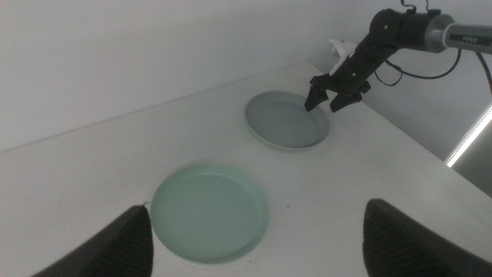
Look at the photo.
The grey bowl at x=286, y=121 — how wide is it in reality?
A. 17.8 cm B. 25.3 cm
A. 17.8 cm
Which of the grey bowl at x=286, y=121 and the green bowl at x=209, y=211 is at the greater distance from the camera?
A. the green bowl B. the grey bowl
B. the grey bowl
